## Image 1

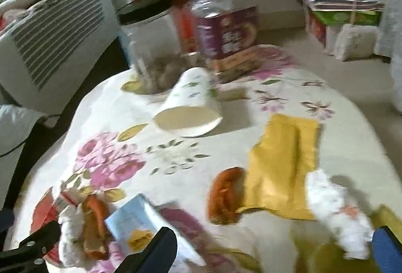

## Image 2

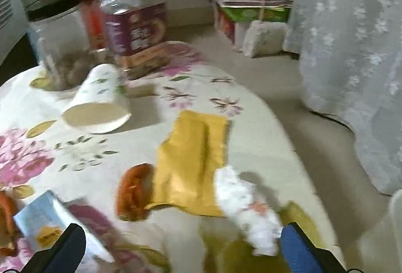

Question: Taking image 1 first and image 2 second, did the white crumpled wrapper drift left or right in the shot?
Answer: left

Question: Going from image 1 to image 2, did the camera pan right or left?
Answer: right

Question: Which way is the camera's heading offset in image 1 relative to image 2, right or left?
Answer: left

